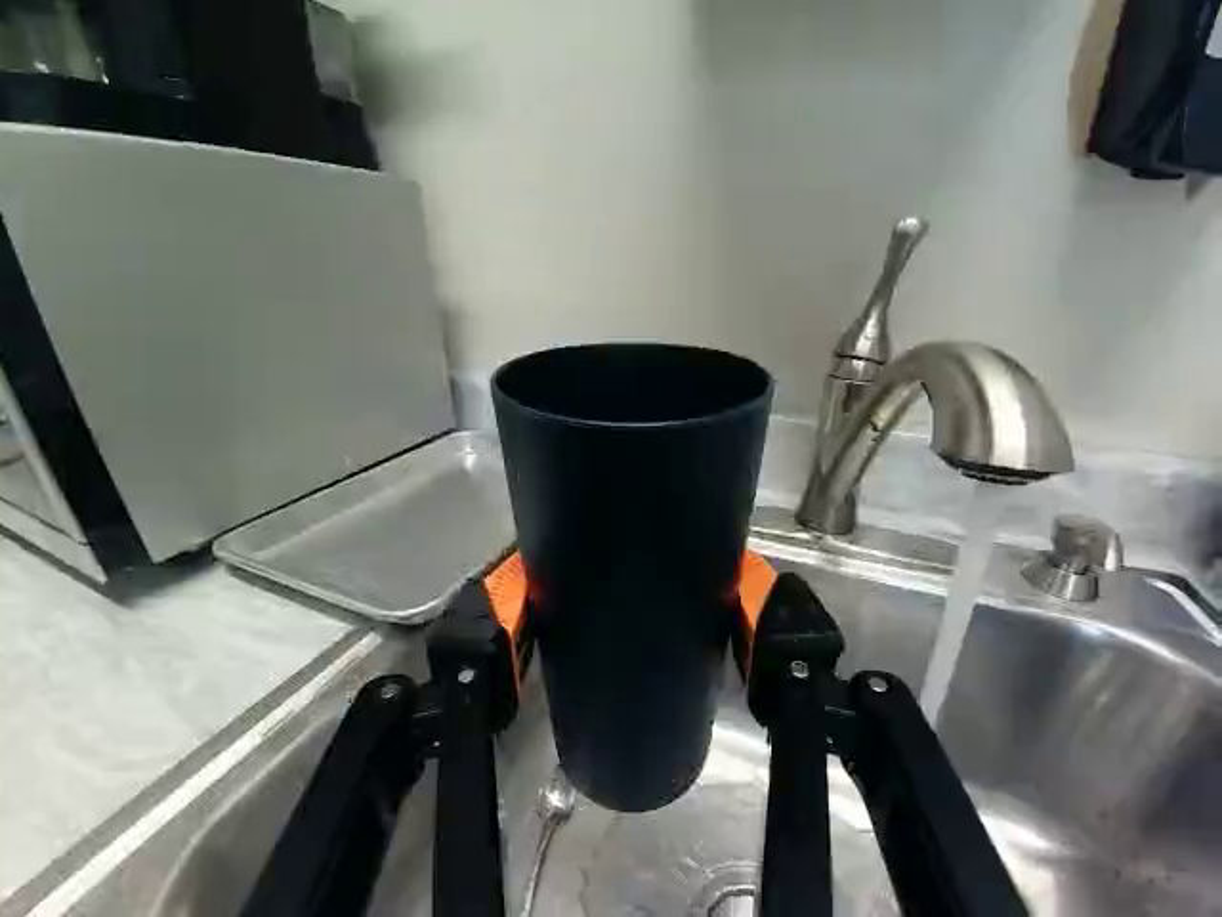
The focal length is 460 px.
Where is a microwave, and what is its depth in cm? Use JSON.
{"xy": [222, 348], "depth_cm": 36.0}
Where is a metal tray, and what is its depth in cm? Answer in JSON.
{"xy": [384, 543], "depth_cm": 42.9}
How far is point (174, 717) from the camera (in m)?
0.263
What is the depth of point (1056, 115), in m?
0.352
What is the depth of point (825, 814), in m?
0.091
